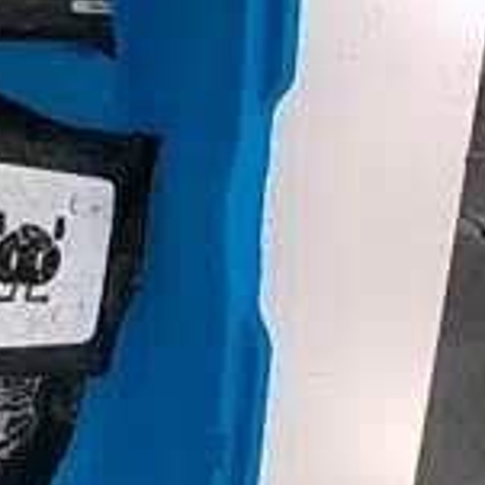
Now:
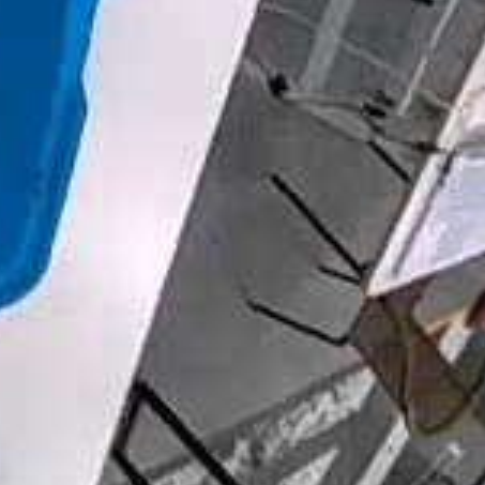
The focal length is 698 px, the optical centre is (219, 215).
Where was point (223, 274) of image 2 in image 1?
[469, 453]
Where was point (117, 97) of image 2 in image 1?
[311, 306]
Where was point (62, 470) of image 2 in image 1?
out of view
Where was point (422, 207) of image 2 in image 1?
out of view
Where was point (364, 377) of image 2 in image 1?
out of view
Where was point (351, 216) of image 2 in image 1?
out of view
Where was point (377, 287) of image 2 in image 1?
out of view
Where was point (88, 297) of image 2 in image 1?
out of view
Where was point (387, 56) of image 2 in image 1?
out of view
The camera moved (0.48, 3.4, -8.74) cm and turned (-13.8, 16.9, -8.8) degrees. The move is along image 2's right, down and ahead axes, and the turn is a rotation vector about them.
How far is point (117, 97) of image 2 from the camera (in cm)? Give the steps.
Same point in image 1: (311, 306)
Lens distortion: small
Corrected for the turn = (311, 306) rotated by (13.8, -16.9, 8.8) degrees = (101, 134)
Disparity in y = 134 - 97 = 37 px
Pixels from centre = 134 - 215 = -81 px
Depth = (focal length * move down - pixels from centre * move ahead) / disparity = (698 * 3.4 - (-81) * (-8.74)) / 37 = (2373.2 - 707.94) / 37 = 1665.26 / 37 = 45.0 cm
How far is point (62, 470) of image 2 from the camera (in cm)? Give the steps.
Same point in image 1: out of view, so can't triangulate
Depth: about 65.5 cm
